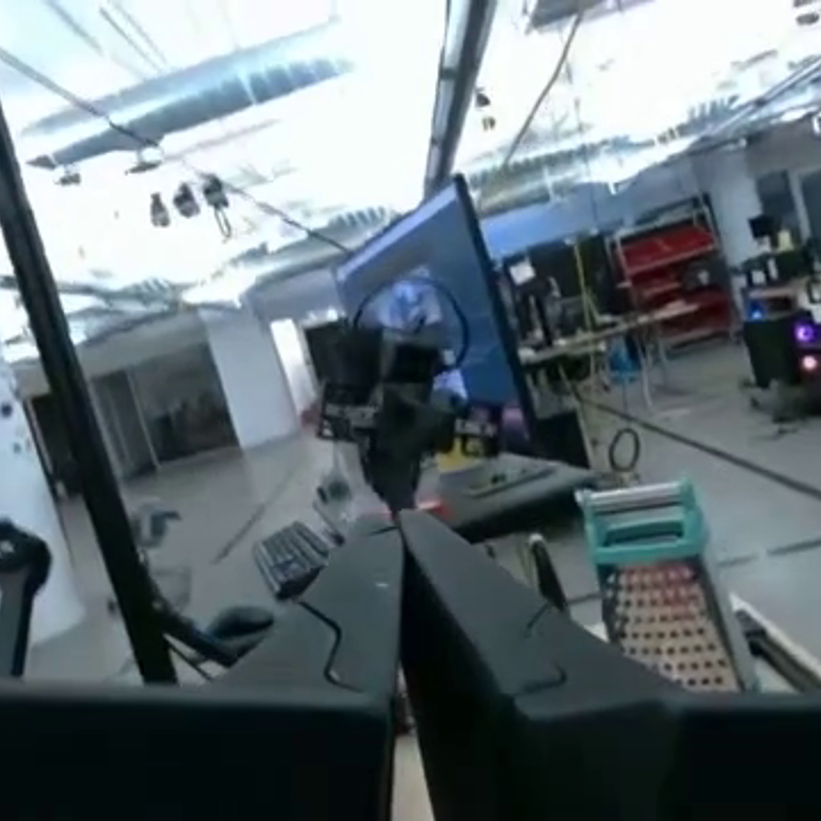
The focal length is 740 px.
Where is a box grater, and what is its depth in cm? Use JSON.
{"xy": [653, 598], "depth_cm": 76.7}
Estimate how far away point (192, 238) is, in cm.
549.8
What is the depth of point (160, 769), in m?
0.035
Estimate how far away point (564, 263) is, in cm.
562.9
